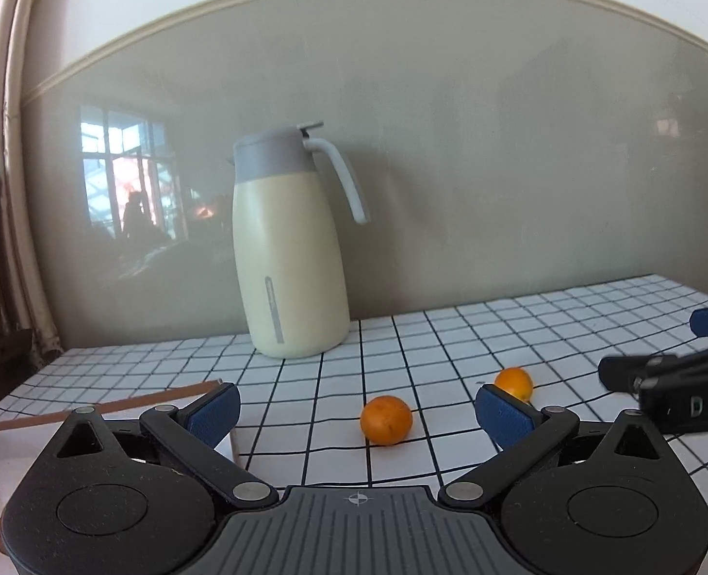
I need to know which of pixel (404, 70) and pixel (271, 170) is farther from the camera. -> pixel (404, 70)
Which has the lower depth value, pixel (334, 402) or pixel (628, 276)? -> pixel (334, 402)
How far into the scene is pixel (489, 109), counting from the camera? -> 49.2 centimetres
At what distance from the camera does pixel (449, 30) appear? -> 45.9 centimetres
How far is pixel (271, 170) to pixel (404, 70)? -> 27.5 centimetres
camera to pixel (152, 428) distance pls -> 7.9 centimetres
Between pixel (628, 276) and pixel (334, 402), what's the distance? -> 60.5 centimetres
